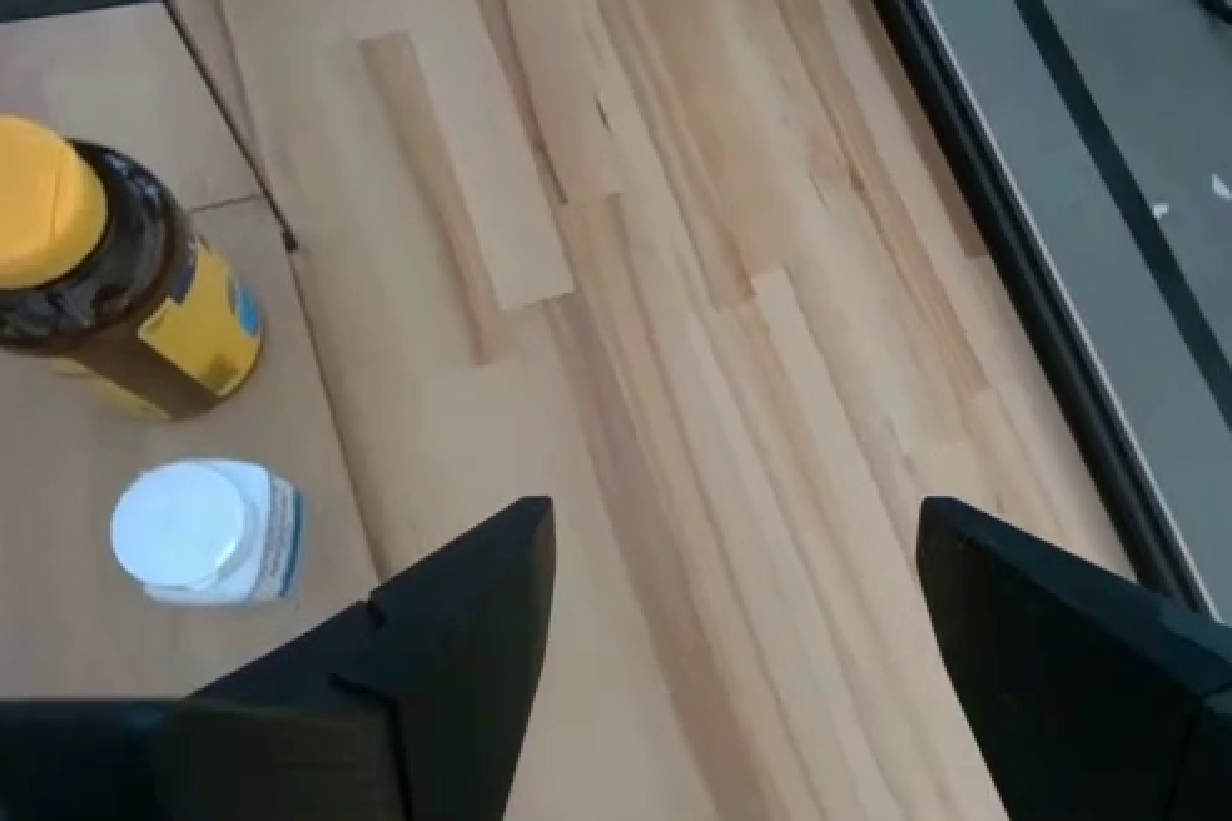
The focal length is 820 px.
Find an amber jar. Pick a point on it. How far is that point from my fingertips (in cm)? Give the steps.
Where the fingertips would meet: pixel (750, 526), depth ≈ 10.9 cm
Amber jar: pixel (61, 259), depth ≈ 23.2 cm
Forward = object depth − fingertip depth = 23.2 − 10.9 = 12.3 cm
Right of the fingertips ≈ -18.5 cm
Down from the fingertips ≈ -5.5 cm
Total distance = √(forward² + right² + down²) = √(12.3² + (-18.5)² + (-5.5)²) = 22.9 cm
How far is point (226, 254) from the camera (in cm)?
36.6
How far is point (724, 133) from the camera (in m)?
0.490
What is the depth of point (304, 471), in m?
0.352
